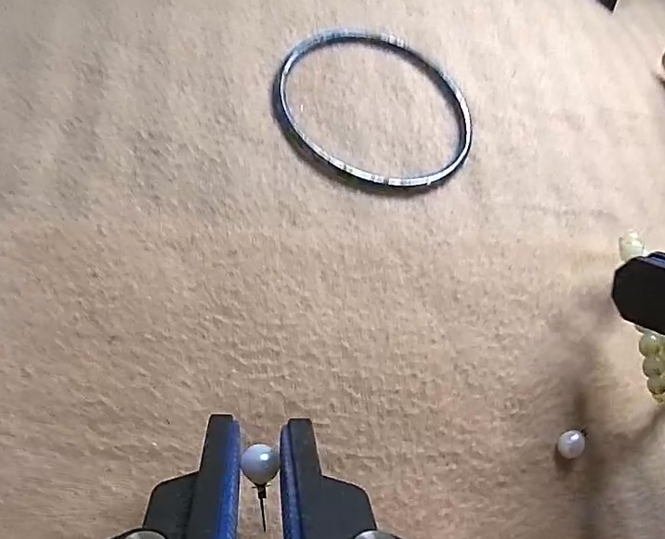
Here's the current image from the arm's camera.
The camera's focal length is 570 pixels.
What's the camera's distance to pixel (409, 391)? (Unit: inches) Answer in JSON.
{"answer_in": 6.2}
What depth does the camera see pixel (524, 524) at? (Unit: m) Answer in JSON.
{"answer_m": 0.151}
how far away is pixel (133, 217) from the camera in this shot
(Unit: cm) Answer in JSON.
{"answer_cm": 15.5}
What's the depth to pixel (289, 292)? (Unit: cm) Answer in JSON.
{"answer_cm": 15.9}
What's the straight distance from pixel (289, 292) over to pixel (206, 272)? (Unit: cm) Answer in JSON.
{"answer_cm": 2.4}
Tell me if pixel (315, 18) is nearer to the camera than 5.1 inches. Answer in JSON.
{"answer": false}
